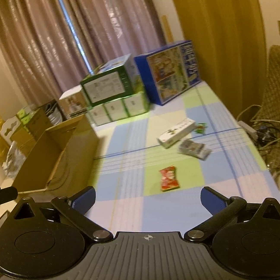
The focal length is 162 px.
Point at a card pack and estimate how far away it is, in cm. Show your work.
Pixel: (194, 149)
Endpoints: (179, 144), (210, 154)
Span in the image = √((210 - 179)² + (154 - 144)²) = 33 px
Physical span ≈ 8.9 cm
Depth = focal length × physical span / span in the image = 162 × 8.9 / 33 = 43.7 cm
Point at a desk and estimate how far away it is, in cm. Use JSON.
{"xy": [125, 206], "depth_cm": 37.4}
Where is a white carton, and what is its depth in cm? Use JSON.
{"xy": [176, 133], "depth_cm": 47.8}
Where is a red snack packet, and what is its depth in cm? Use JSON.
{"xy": [169, 178], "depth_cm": 38.2}
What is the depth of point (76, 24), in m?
1.114
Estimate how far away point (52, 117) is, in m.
1.512
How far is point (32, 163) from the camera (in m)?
0.476
